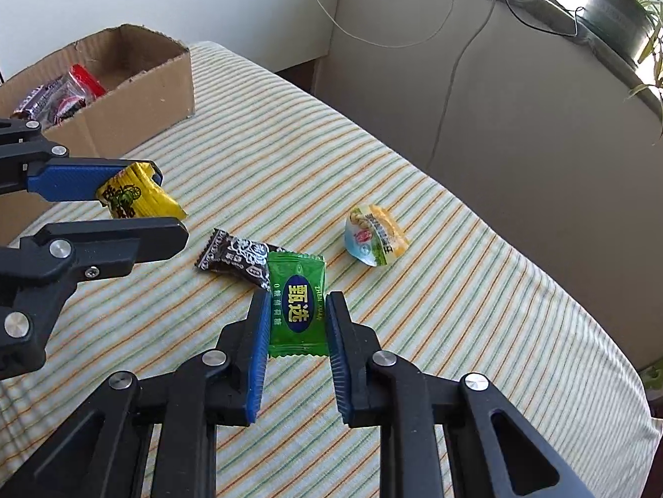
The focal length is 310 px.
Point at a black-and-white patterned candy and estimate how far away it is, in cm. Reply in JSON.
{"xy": [238, 257], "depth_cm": 16.8}
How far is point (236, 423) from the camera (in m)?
0.065
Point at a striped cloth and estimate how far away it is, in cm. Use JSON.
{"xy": [468, 331], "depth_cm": 16.1}
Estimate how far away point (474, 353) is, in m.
0.153
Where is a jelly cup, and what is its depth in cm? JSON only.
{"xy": [375, 241], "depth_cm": 17.3}
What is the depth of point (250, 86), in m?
0.285
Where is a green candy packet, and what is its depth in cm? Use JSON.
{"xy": [296, 306], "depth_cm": 11.7}
